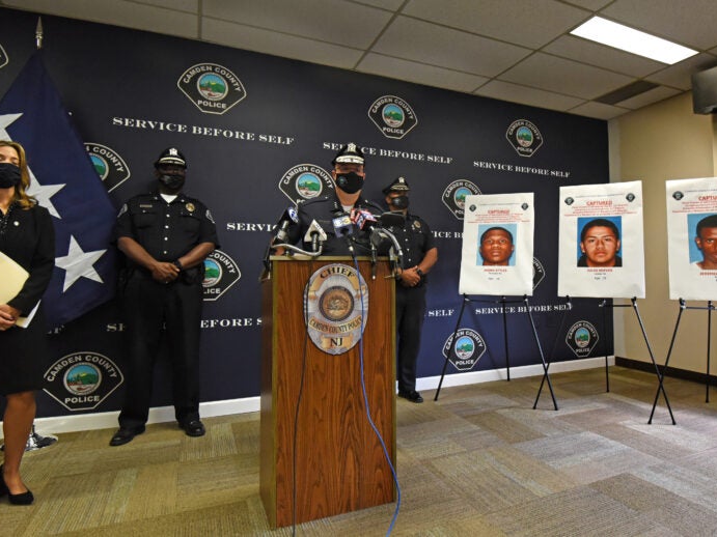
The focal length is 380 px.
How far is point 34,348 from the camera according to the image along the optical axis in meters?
1.69

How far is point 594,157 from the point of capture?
4.64m

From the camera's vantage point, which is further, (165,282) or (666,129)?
(666,129)

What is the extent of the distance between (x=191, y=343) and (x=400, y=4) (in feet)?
9.08

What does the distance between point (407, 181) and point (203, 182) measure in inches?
72.2

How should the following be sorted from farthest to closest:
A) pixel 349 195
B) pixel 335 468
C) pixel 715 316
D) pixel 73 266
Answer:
pixel 715 316, pixel 73 266, pixel 349 195, pixel 335 468

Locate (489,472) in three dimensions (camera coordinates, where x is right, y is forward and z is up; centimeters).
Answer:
(70, 206, -110)

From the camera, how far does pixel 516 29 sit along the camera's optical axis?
2.93 meters

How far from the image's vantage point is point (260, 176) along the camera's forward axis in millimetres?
3133

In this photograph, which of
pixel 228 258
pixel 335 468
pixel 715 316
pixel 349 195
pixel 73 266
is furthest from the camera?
pixel 715 316

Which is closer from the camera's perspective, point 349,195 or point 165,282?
point 349,195

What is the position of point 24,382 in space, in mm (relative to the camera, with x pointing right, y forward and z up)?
(-1485, 1643, -504)

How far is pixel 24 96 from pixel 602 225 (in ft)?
14.1

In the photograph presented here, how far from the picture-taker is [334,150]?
11.1ft

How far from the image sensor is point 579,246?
10.7 ft

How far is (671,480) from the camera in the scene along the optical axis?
78.1 inches

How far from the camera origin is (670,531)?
1.59 meters

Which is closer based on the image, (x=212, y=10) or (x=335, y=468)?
(x=335, y=468)

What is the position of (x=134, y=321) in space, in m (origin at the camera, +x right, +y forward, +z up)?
(-1.52, 2.52, -0.36)

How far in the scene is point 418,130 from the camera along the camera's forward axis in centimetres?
374

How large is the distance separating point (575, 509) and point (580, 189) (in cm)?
255

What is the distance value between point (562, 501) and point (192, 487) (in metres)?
1.79

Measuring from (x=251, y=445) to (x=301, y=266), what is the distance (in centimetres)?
151
